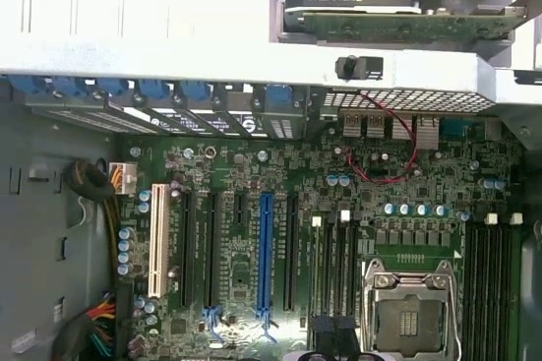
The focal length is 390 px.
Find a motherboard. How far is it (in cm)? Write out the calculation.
Location: (252, 239)
Opposite edges: (119, 266), (518, 250)
Apparent size = √((518 − 119)² + (266 − 250)²) = 399 px
True size ≈ 31.8 cm
Depth = focal length × true size ÷ apparent size = 390 × 31.8 ÷ 399 = 31.1 cm
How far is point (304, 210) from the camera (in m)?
0.311
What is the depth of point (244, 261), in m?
0.309
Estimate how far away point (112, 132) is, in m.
0.292
